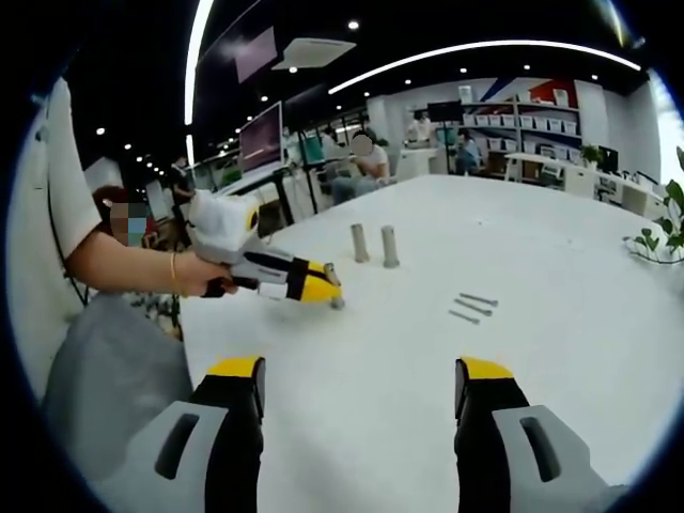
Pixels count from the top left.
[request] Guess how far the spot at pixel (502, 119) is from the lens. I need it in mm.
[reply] I'd estimate 3358 millimetres.
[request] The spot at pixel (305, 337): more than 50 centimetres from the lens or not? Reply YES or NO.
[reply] NO.
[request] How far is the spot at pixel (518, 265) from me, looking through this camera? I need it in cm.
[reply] 29 centimetres, roughly.
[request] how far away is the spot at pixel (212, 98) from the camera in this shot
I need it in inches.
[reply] About 111 inches.
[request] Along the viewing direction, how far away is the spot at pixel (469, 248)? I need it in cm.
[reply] It's about 36 centimetres away.
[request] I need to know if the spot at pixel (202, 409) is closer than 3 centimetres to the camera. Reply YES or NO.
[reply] NO.
